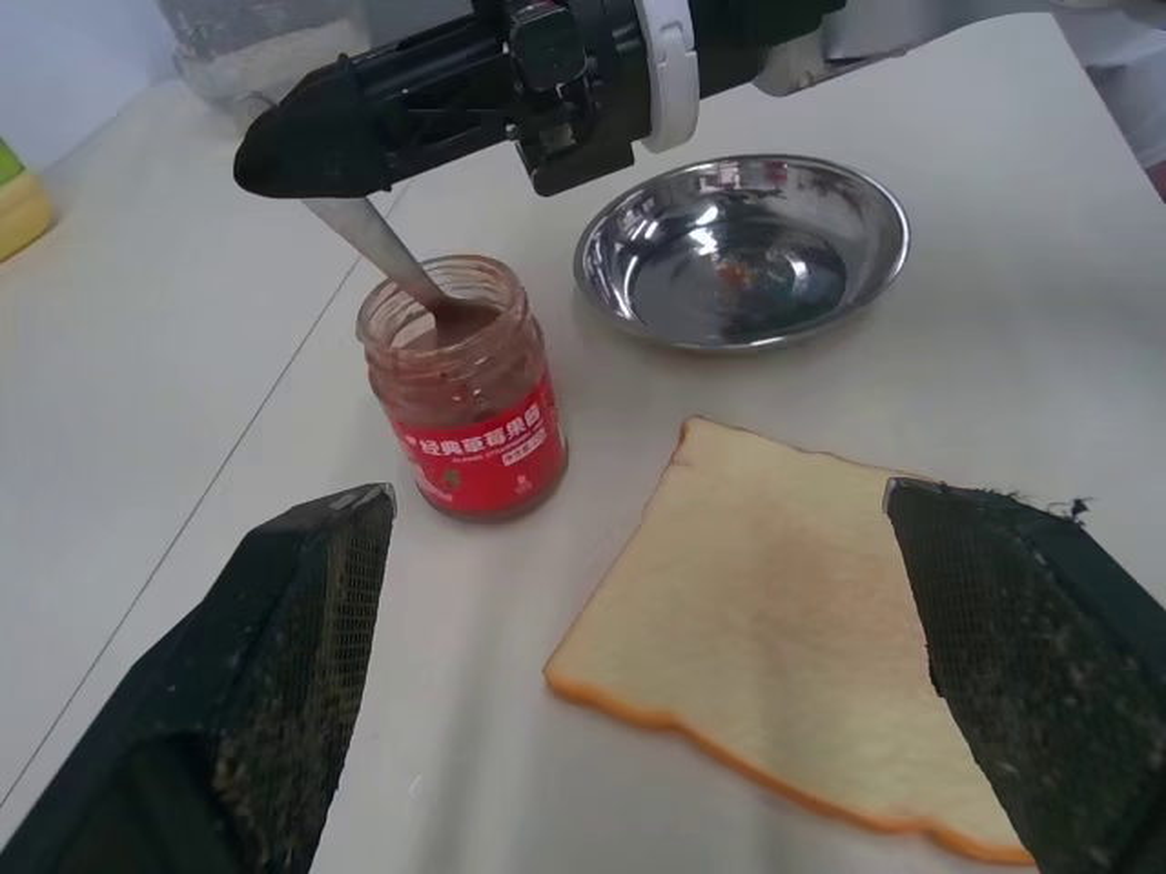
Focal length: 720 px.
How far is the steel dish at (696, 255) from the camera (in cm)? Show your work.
Real size ≈ 14.0 cm
Opposite edges: (573, 262), (908, 243)
Size in pixels = √((908 − 573)² + (262 − 243)²) = 336 px
Distance = focal length × real size ÷ size in pixels = 720 × 14.0 ÷ 336 = 30.0 cm
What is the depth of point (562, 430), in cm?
25.7
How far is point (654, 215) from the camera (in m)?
0.346
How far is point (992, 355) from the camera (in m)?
0.261
